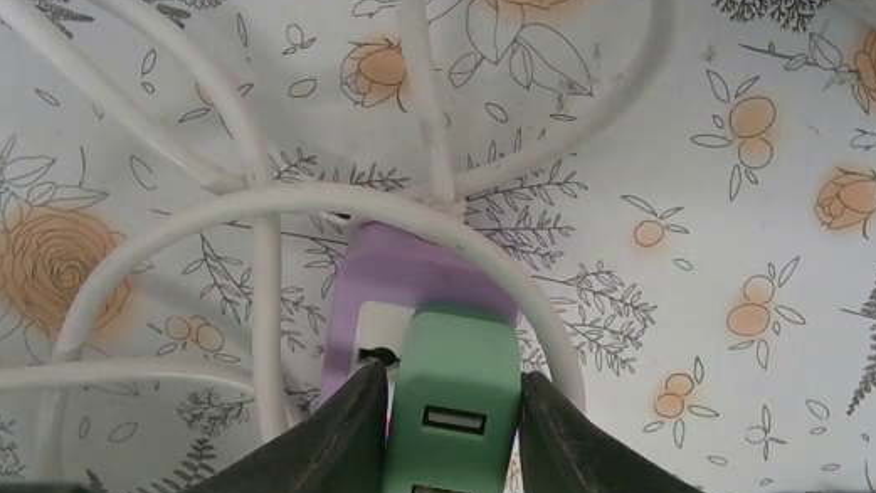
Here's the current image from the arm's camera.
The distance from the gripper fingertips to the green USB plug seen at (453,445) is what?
2.0 cm

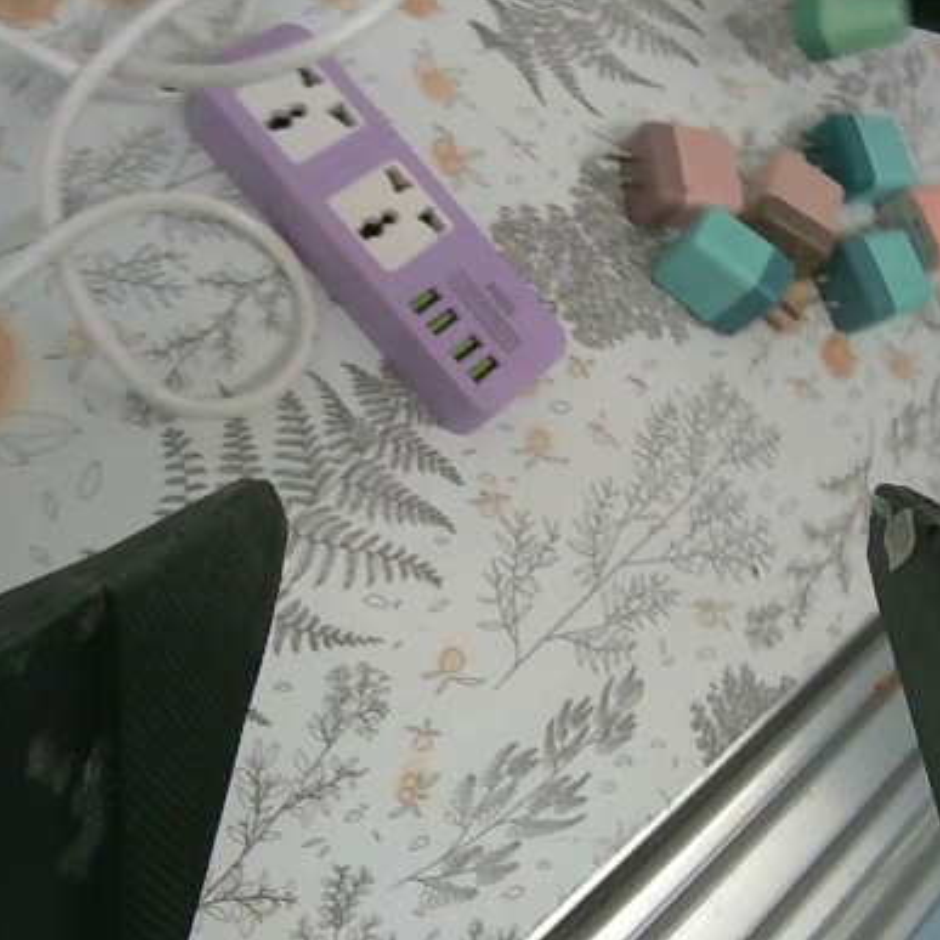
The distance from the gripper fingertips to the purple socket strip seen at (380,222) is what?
21.3 cm

